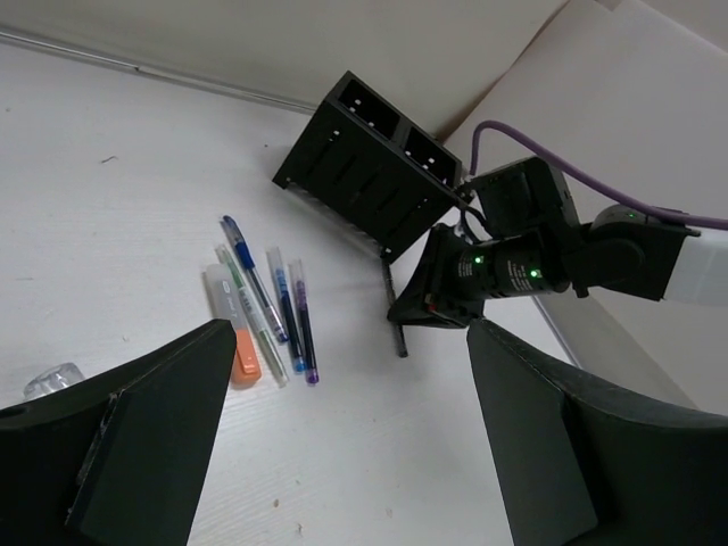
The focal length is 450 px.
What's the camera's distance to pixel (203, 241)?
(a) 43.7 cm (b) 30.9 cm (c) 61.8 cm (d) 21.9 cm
a
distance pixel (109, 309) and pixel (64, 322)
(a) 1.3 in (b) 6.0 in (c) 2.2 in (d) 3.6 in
a
